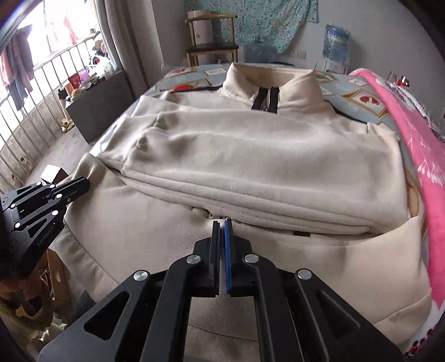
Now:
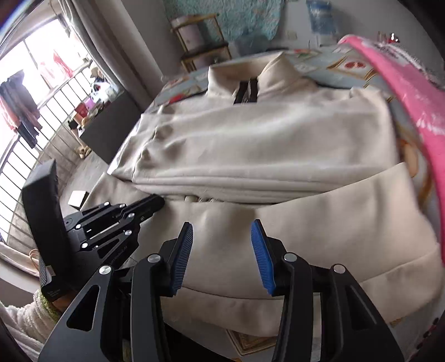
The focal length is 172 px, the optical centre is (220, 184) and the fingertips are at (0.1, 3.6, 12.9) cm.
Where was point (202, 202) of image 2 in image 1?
[214, 219]
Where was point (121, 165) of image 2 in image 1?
[109, 148]
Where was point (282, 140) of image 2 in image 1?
[308, 162]
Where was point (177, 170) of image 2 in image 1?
[183, 171]
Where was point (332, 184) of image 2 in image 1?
[349, 217]
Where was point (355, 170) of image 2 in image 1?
[370, 206]
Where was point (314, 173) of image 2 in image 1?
[333, 204]
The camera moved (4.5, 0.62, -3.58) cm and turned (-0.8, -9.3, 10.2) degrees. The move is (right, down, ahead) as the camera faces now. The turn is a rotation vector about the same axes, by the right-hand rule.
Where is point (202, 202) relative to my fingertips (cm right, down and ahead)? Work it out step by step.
Same point in image 1: (214, 219)
Lens distortion: small
With the camera's turn undone = (214, 219) rotated by (0.8, 9.3, -10.2) degrees = (248, 215)
Parallax in x = 248 - 202 = 46 px
Pixels from centre = 248 - 220 = 28 px
Depth = (focal length · move right - pixels from centre · move ahead) / parallax = (172 · 4.5 - 28 · (-3.58)) / 46 = (774 - (-100.24)) / 46 = 874.24 / 46 = 19.0 cm
Right of the camera = (x - centre x) · depth / focal length = (202 - 220) · 19.0 / 172 = -2.0 cm
Down from the camera = (y - centre y) · depth / focal length = (202 - 184) · 19.0 / 172 = 2.0 cm
From the fingertips = (right, down, depth) - fingertips = (-2.0, 2.0, 19.0) - (0.1, 3.6, 12.9) = (-2.1, -1.6, 6.1) cm
Would closing now pinch that exact spot? no
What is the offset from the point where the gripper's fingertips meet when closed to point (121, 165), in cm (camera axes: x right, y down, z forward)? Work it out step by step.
Same point in image 1: (109, 148)
Lens distortion: too large to triangulate
Depth ≈ 27.7 cm
Right of the camera ≈ -18.3 cm
Down from the camera ≈ -3.6 cm
From the fingertips = (right, down, depth) - fingertips = (-18.3, -3.6, 27.7) - (0.1, 3.6, 12.9) = (-18.4, -7.2, 14.8) cm
Would closing now pinch that exact spot? no
